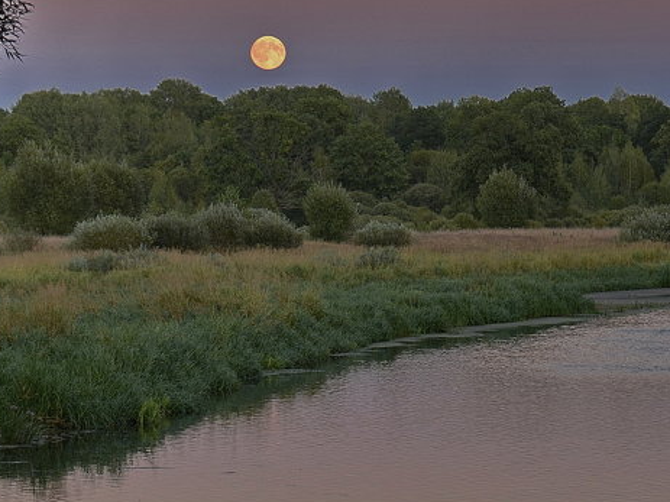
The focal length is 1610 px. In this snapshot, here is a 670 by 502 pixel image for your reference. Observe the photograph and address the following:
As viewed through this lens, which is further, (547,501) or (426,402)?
(426,402)

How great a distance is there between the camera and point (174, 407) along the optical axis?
20.5 m

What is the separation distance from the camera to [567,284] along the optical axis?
4066cm

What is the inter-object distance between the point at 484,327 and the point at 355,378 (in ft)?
31.2

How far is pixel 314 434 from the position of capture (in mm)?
18779

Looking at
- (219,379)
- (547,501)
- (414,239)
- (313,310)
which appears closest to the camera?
(547,501)

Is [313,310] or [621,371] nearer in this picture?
[621,371]

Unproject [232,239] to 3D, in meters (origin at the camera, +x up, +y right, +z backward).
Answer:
(0.37, -3.22, -50.45)

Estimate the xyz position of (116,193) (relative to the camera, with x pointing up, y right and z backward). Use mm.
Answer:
(2498, -9419, -69281)

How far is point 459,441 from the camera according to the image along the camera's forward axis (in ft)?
59.5

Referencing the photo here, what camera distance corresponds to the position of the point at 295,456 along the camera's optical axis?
679 inches

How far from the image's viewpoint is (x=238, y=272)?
120 feet

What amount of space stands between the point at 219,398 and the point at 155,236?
88.8 feet

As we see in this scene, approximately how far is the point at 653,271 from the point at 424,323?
14460mm

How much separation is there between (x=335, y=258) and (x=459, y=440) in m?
25.7

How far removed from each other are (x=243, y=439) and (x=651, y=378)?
8.00 m

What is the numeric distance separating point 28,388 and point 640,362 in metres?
11.3

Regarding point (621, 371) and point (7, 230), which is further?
point (7, 230)

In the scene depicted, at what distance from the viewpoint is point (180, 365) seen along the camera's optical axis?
72.4 feet

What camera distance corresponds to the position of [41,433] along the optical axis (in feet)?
59.5

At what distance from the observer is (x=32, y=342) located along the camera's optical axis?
71.7ft

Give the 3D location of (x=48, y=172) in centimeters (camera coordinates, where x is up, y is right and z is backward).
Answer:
(318, -1166, -6539)

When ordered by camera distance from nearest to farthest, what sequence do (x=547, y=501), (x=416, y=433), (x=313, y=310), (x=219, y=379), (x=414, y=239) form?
(x=547, y=501), (x=416, y=433), (x=219, y=379), (x=313, y=310), (x=414, y=239)
